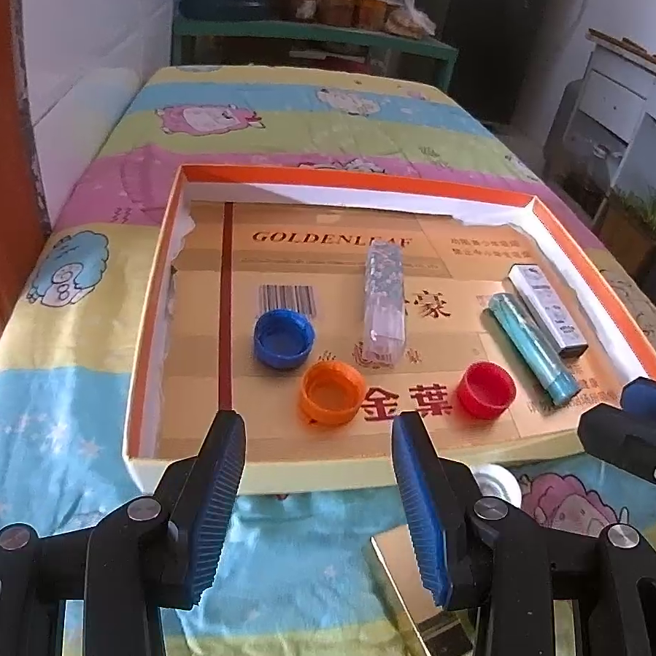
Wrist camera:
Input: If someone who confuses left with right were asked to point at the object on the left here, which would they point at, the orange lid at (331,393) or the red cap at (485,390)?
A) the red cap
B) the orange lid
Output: A)
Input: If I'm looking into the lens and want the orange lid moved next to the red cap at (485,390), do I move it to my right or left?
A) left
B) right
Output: A)
